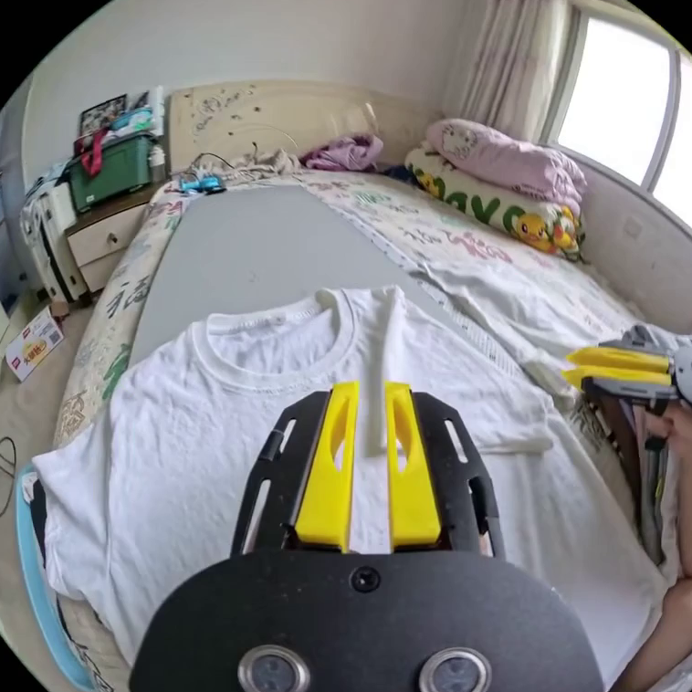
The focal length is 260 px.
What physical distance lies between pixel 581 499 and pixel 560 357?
23.7 centimetres

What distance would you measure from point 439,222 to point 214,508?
946 millimetres

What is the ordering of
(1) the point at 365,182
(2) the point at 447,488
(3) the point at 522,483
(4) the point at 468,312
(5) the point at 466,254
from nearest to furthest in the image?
1. (2) the point at 447,488
2. (3) the point at 522,483
3. (4) the point at 468,312
4. (5) the point at 466,254
5. (1) the point at 365,182

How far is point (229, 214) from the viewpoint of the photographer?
2.159 feet

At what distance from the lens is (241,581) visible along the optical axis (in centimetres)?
3.9

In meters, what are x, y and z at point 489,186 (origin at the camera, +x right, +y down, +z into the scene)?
(0.621, -0.746, 0.929)

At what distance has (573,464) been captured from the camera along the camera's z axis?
7.63 inches

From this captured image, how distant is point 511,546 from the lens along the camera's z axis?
0.14 metres

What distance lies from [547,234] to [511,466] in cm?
108.2

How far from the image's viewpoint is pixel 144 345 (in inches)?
11.02

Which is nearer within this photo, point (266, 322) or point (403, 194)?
point (266, 322)

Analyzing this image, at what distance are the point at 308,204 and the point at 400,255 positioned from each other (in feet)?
1.34

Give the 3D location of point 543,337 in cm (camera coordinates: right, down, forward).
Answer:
(33.0, -2.4, 35.1)

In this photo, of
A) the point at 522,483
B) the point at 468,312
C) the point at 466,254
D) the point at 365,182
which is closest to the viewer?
the point at 522,483

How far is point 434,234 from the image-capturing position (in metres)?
0.68

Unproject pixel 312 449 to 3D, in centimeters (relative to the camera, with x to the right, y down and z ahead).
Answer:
(-1.2, 3.5, 8.2)

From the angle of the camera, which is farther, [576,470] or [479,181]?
[479,181]

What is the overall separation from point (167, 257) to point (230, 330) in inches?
13.21

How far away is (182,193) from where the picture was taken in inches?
35.07

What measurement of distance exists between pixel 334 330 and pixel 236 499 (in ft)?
0.69

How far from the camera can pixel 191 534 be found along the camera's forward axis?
0.14 meters

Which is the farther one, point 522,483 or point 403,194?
point 403,194

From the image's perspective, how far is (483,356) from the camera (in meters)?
0.31
